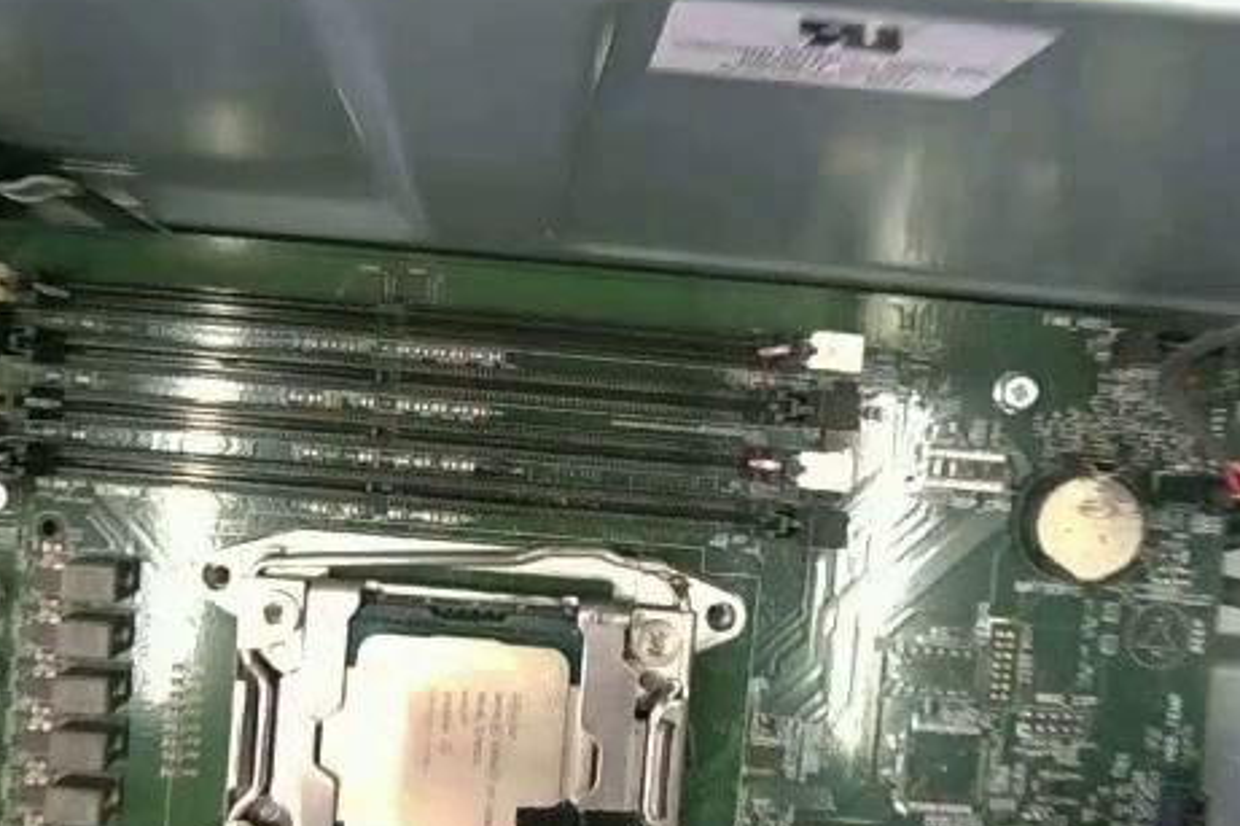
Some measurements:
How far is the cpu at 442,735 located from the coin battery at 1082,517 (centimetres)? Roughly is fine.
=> 13 cm or so.
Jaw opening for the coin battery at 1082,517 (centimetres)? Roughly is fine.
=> roughly 2 cm
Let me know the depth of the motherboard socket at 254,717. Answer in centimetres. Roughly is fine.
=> Approximately 20 cm.
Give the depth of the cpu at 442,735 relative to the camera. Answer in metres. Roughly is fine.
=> Looks like 0.19 m.
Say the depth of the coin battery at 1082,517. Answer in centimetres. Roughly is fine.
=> It's 20 cm away.
